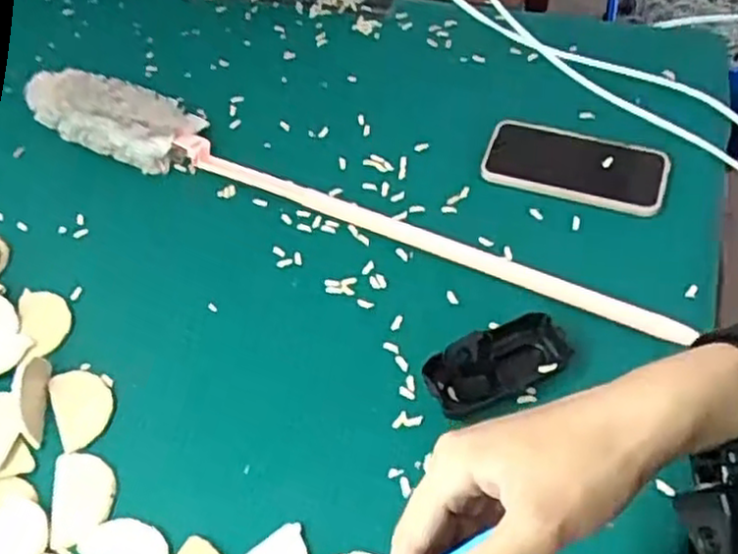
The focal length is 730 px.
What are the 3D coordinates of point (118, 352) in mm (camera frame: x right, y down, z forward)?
(-207, 62, 603)

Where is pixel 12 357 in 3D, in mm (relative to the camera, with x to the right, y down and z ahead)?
(-289, 65, 592)

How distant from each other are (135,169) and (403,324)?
0.32 metres

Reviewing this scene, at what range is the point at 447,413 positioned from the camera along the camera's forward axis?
53.2 centimetres

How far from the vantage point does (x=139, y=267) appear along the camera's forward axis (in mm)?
656

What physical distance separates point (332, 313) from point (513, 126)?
0.856ft

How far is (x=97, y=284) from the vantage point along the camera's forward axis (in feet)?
2.11

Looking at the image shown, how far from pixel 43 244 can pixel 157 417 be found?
8.91 inches

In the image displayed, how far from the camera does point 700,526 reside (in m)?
0.31

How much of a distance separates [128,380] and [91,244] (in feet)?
0.51

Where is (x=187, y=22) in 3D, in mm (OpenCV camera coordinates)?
(-214, -301, 863)

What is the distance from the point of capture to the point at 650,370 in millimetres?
300

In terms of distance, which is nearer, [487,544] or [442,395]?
[487,544]

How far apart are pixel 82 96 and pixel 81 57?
172 millimetres

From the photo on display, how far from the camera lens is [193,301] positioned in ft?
2.07

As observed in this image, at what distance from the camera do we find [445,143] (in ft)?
2.31

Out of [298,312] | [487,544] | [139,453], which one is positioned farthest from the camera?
[298,312]

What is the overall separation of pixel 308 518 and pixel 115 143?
1.362 feet

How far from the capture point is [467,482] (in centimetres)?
28.6

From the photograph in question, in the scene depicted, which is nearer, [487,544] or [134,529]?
[487,544]

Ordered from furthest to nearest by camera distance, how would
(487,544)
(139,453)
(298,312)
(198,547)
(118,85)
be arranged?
(118,85) → (298,312) → (139,453) → (198,547) → (487,544)

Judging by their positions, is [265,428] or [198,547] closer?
[198,547]

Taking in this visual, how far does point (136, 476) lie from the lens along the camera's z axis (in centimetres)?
53.5
